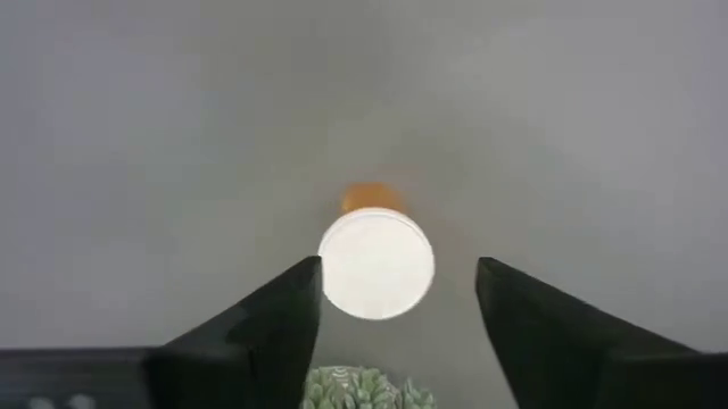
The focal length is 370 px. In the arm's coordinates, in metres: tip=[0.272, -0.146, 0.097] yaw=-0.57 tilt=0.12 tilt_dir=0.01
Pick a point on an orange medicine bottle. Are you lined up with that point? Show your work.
Orange medicine bottle: at (375, 264)
Going straight down, the gripper lands at: (387, 238)
Error right in the image ≈ -0.004 m
Error up in the image ≈ -0.010 m
Image right, in the arm's axes = (cos(yaw), sin(yaw)) = (cos(-0.57), sin(-0.57)) = (0.842, -0.540)
Image up, in the arm's axes = (-sin(yaw), cos(yaw)) = (0.540, 0.842)
Move = error right × image right + error up × image up = -0.004 × (0.842, -0.540) + (-0.010) × (0.540, 0.842) = (-0.009, -0.006) m
New position = tip + move = (0.272, -0.146) + (-0.009, -0.006) = (0.263, -0.152) m
Length of the move = √((-0.009)² + (-0.006)²) = 0.011 m
Lined up (within 0.02 m)? 0.011 < 0.02, so yes
